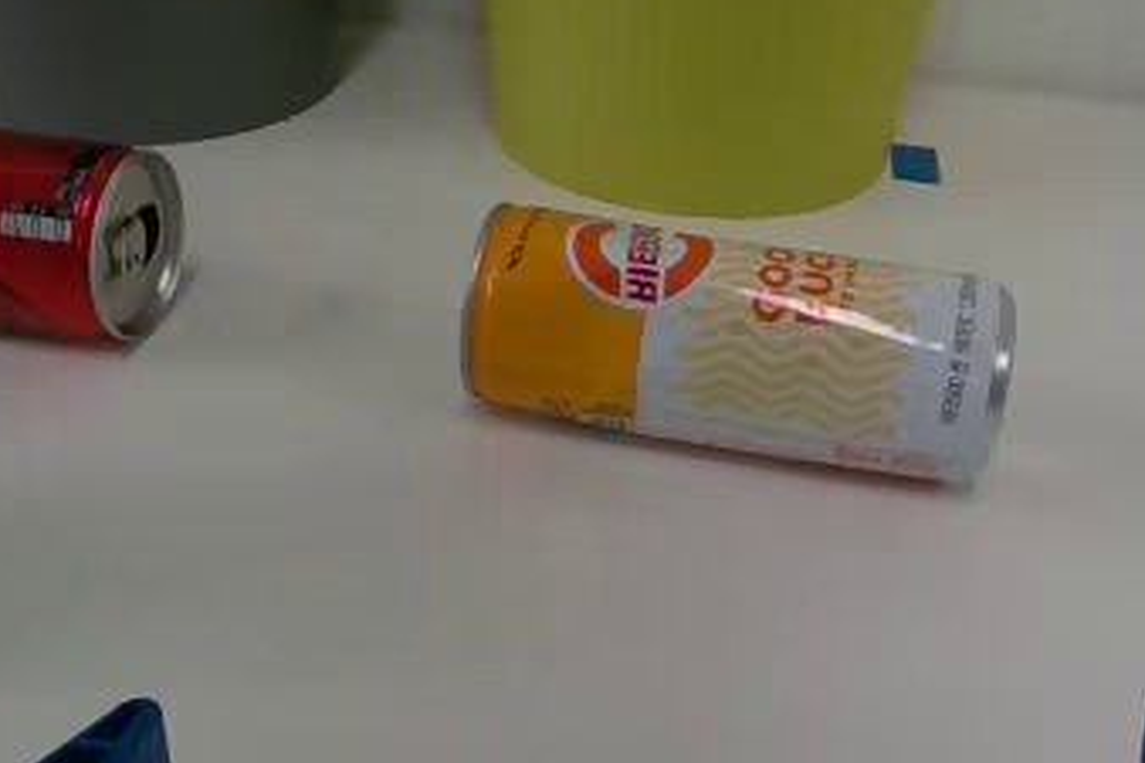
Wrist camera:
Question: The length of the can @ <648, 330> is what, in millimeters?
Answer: 131 millimeters

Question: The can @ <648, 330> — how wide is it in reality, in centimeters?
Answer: 5.0 centimeters

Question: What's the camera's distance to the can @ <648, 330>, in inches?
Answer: 12.7 inches

